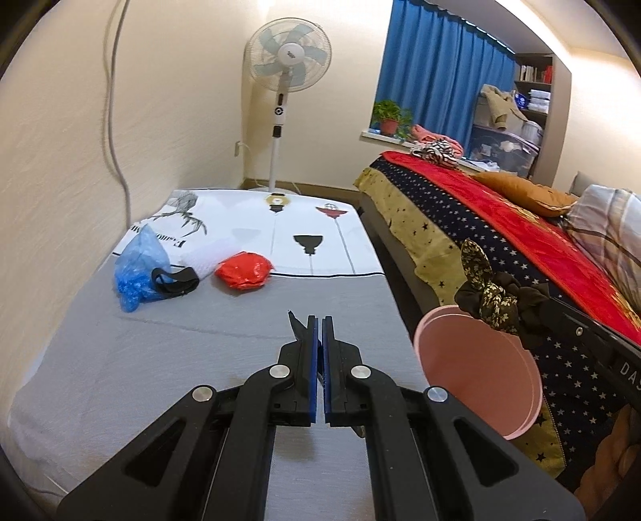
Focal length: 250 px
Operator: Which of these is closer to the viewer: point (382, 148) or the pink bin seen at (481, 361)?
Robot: the pink bin seen at (481, 361)
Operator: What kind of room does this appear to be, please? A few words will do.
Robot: A bedroom
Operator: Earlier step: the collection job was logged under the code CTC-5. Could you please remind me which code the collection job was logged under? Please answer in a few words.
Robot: Code CTC-5
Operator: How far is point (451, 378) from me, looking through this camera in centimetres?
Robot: around 40.7cm
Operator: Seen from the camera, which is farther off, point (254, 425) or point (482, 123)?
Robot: point (482, 123)
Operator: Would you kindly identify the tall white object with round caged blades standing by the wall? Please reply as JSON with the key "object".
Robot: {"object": "pedestal fan"}
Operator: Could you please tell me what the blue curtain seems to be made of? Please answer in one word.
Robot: Fabric
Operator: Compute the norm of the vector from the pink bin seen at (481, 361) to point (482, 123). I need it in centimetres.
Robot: around 243.9cm
